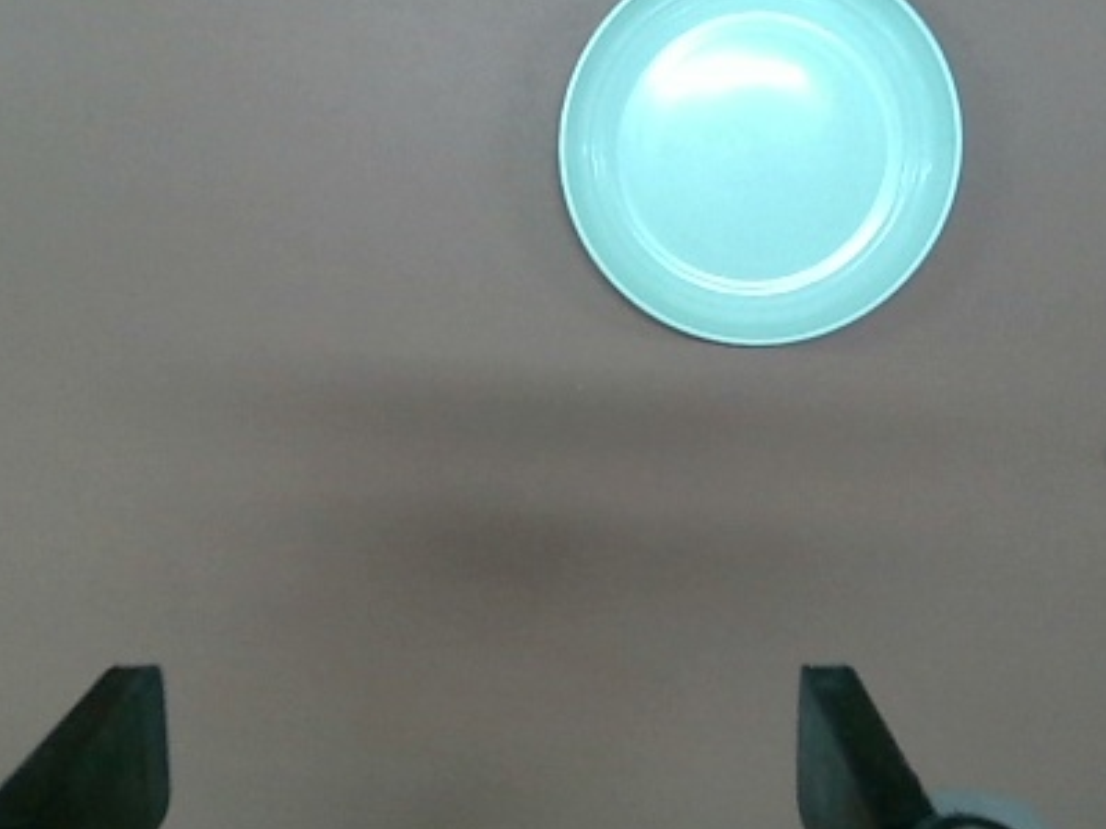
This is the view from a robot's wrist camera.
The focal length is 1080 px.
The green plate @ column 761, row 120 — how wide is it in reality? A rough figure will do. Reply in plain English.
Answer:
20 cm
